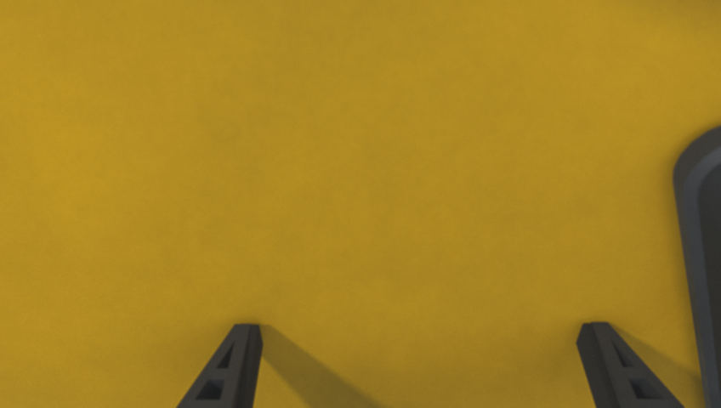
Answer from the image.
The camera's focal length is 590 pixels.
Q1. Of the two, point x=207, y=163 and point x=471, y=281, which one is farther back? Answer in JSON.
A1. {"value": "point x=471, y=281"}

Q2. Checking: how far is point x=351, y=149 from my camera right now in millimetres? Answer in JSON.
A2. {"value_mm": 112}

Q3. What's the distance to point x=179, y=366 from the camera position in millimetres? Answer in JSON.
A3. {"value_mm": 160}

Q4. Answer this for the image: point x=619, y=294 closer to the camera than point x=355, y=370? Answer in JSON.
A4. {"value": true}

Q5. Tell me the distance between the camera and point x=337, y=200. In millimetres, please. Answer in JSON.
A5. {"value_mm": 120}

Q6. Find the distance between point x=351, y=149 and point x=207, y=163. In millimetres, please. Answer in JSON.
A6. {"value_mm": 28}

